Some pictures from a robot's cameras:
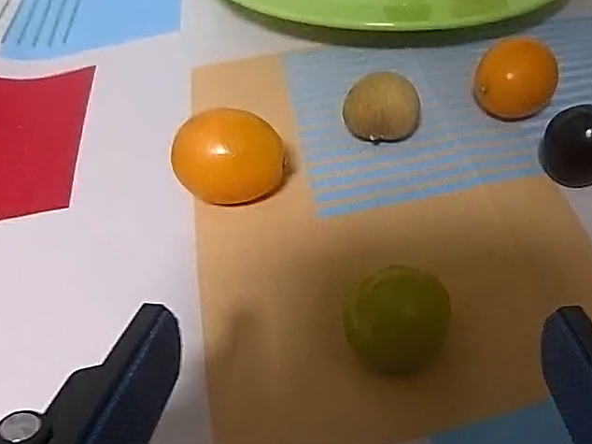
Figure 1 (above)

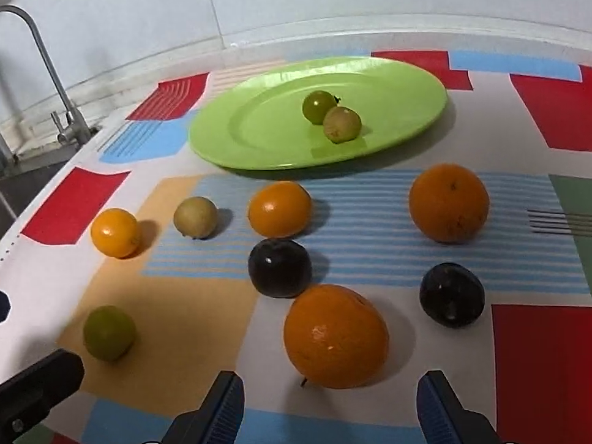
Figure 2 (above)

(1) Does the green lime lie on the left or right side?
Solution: left
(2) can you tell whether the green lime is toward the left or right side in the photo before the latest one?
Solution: right
